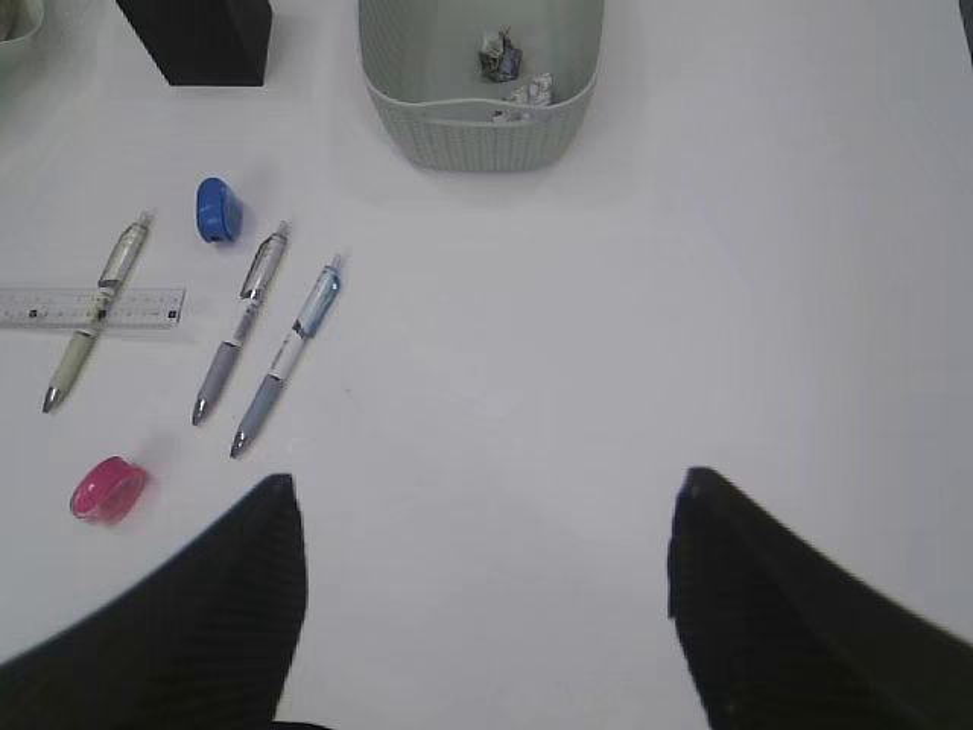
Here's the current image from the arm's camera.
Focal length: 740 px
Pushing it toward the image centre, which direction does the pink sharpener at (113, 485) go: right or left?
Right
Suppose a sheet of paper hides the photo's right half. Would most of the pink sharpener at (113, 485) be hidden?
No
